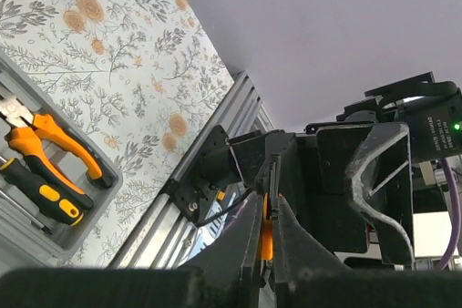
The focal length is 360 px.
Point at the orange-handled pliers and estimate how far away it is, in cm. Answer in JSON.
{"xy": [30, 128], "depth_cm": 34.0}
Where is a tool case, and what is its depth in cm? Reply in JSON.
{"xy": [12, 243], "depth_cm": 30.5}
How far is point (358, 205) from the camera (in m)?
0.177
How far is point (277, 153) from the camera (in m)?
0.213
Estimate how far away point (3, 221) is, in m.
0.302
